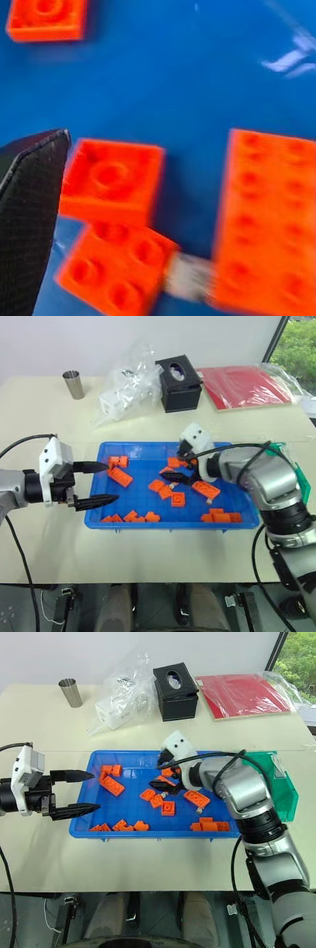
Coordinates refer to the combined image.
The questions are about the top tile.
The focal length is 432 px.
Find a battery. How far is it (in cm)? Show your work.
Position in the image: (189, 277)
Edge pixels: (185, 299), (194, 257)
Apparent span = sqrt((194 - 185)**2 + (299 - 257)**2) = 43 px
True span ~ 1.4 cm
Depth = focal length * true span / apparent span = 432 * 1.4 / 43 = 14.1 cm
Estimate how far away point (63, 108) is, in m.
0.177
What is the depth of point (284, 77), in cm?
17.1
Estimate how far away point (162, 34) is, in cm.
18.6
